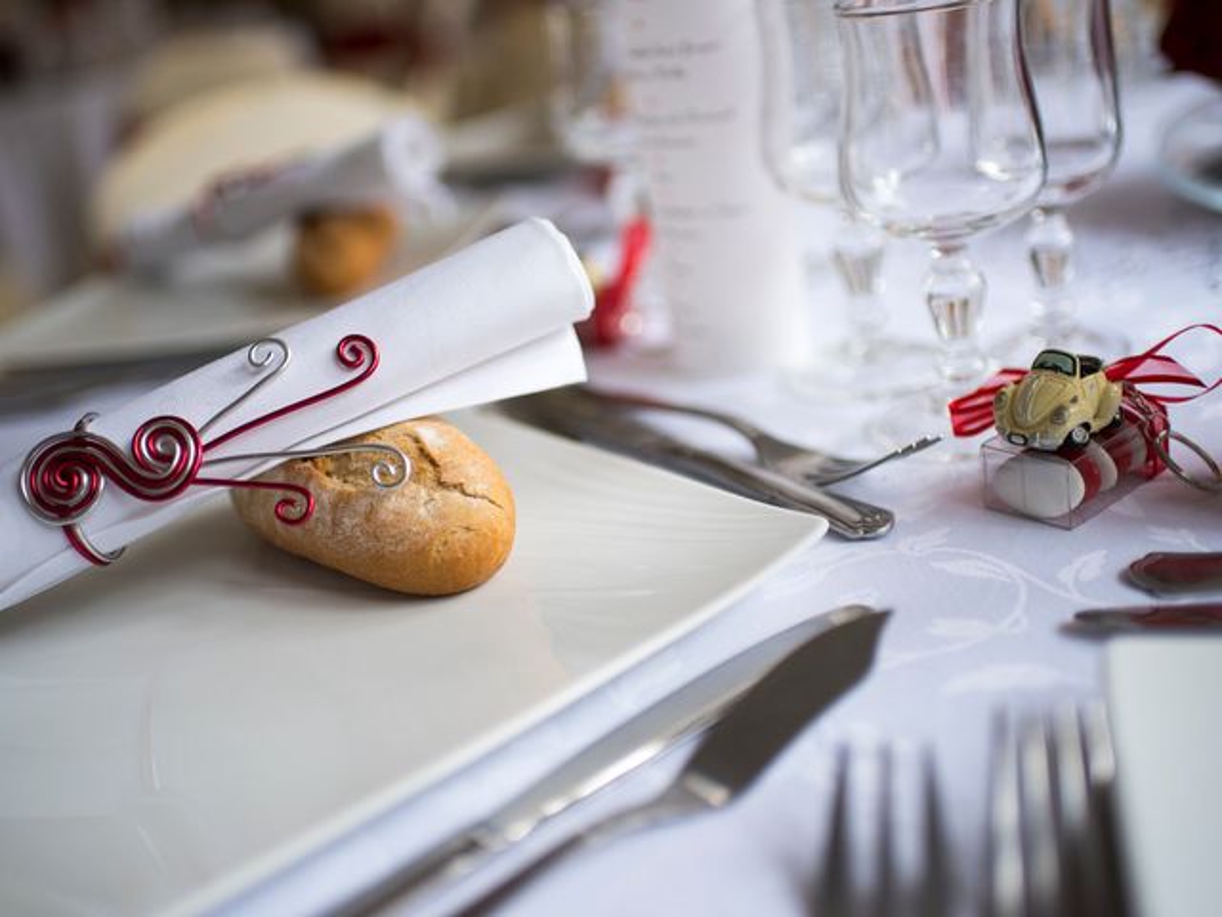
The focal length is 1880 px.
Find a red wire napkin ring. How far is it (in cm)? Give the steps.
Position in the image: (186, 453)
Opposite edges: (21, 495), (373, 373)
Size in pixels = √((373 − 21)² + (495 − 373)²) = 373 px
Actual size ≈ 9.4 cm
Distance from the camera = focal length × actual size / size in pixels = 1880 × 9.4 / 373 = 47.4 cm
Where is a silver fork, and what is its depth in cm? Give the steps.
Position in the image: (774, 444)
Opposite edges: (587, 390), (927, 447)
Size in pixels = √((927 − 587)² + (447 − 390)²) = 345 px
Actual size ≈ 9.6 cm
Distance from the camera = focal length × actual size / size in pixels = 1880 × 9.6 / 345 = 52.3 cm
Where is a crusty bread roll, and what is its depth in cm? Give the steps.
Position in the image: (401, 518)
Opposite edges: (235, 507), (514, 516)
Size in pixels = √((514 − 235)² + (516 − 507)²) = 279 px
Actual size ≈ 7.0 cm
Distance from the camera = focal length × actual size / size in pixels = 1880 × 7.0 / 279 = 47.2 cm
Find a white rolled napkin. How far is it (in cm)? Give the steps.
Position in the image: (296, 191)
Opposite edges: (117, 245), (442, 149)
Size in pixels = √((442 − 117)² + (245 − 149)²) = 339 px
Actual size ≈ 14.2 cm
Distance from the camera = focal length × actual size / size in pixels = 1880 × 14.2 / 339 = 78.7 cm
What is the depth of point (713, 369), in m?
0.625
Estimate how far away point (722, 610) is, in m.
0.447
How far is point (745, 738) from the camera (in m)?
0.414
